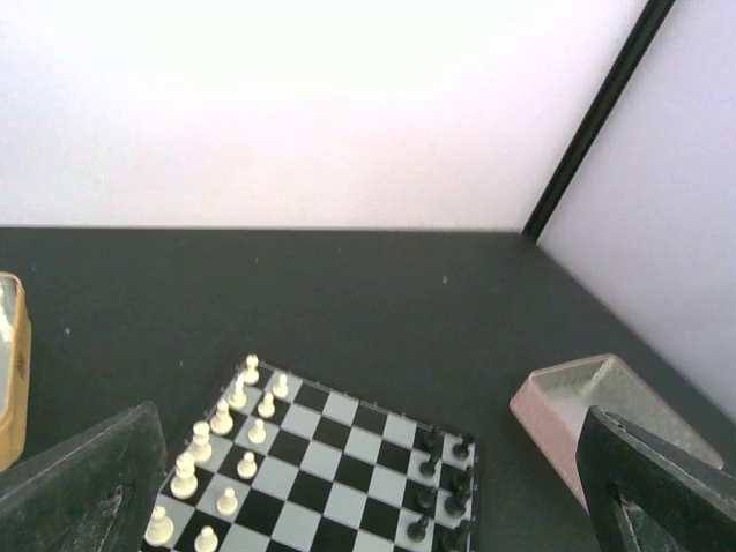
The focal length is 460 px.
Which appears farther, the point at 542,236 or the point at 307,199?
the point at 542,236

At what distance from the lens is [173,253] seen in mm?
612

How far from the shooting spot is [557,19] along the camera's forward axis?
0.719 meters

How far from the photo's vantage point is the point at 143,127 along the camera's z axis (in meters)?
0.585

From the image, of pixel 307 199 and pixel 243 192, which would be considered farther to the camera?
pixel 307 199

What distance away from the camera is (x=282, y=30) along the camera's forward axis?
575 millimetres

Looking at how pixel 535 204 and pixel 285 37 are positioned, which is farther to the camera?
pixel 535 204

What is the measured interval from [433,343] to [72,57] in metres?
0.549

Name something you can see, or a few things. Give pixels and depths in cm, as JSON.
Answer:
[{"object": "board", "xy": [333, 455], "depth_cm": 41.8}]

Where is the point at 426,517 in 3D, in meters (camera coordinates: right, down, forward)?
(0.051, 0.210, 0.389)

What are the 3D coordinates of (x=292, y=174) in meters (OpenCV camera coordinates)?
(-0.119, -0.159, 0.716)

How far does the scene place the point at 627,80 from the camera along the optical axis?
2.700ft

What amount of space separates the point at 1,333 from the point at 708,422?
0.879m

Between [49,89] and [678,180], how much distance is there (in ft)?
3.037

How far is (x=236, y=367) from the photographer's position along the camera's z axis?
47.0 cm

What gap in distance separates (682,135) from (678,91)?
0.075 meters

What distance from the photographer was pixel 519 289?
2.561 feet

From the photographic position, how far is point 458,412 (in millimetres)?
520
